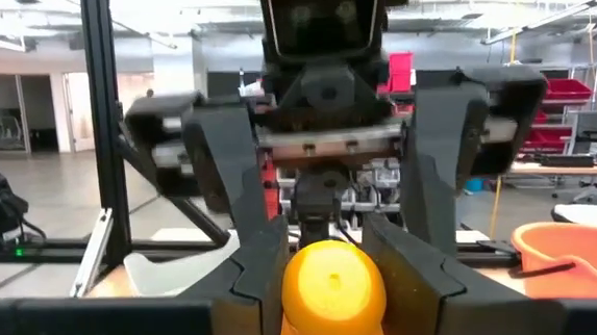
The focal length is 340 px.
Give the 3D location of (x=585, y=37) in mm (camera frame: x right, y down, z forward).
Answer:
(3983, -1804, 4751)

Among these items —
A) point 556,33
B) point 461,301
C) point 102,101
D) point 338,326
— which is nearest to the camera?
point 461,301

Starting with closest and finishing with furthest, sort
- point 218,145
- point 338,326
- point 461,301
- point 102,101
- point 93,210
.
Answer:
point 461,301 → point 338,326 → point 218,145 → point 102,101 → point 93,210

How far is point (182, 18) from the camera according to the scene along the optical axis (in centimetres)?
477.5

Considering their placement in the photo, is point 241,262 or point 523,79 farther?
point 523,79

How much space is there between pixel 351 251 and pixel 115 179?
0.599 m

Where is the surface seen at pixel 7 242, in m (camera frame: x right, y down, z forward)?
(-0.553, 0.144, 0.619)

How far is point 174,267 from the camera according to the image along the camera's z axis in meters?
0.486

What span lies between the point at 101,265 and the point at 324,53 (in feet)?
1.992

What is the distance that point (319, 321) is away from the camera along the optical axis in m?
0.076

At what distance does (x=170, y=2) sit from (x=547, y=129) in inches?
196.20

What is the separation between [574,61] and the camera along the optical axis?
477.6 centimetres

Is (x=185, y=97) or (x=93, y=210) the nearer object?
(x=185, y=97)

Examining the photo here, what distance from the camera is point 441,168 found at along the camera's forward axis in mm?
125

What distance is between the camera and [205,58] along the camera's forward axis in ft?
16.055

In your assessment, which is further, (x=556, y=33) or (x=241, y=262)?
(x=556, y=33)

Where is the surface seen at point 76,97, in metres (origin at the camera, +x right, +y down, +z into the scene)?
(-3.295, -1.042, 4.892)

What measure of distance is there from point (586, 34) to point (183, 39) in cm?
567.8

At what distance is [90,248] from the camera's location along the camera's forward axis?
21.44 inches

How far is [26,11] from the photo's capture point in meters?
4.347

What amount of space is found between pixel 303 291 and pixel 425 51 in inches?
210.96

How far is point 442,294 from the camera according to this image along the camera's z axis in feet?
0.193

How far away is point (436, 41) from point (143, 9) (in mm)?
4111
